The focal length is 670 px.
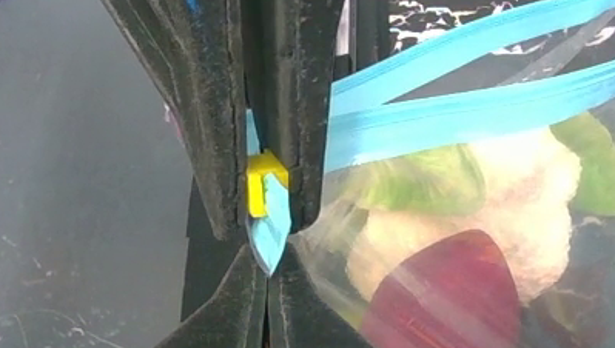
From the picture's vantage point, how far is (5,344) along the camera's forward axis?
516 millimetres

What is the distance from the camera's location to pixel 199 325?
0.09 metres

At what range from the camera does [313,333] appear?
0.09 meters

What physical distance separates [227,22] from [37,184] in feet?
1.74

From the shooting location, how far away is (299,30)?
113mm

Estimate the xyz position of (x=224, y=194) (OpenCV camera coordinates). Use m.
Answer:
(-0.016, 0.004, 0.125)

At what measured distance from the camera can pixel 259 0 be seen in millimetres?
116

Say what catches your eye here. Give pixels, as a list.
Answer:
- blue zipper [534, 87]
- pale cabbage [494, 210]
- maroon sweet potato [440, 302]

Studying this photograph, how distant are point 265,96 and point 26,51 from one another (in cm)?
64.6

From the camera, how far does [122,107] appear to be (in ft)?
1.92

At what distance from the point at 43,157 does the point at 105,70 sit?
0.10 meters

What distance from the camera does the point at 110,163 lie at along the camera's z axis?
0.56 meters

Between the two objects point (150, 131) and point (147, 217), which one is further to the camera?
point (150, 131)

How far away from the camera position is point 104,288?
50.1cm

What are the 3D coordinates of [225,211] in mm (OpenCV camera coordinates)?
(-16, 7, 126)

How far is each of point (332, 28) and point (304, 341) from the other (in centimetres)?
5.5
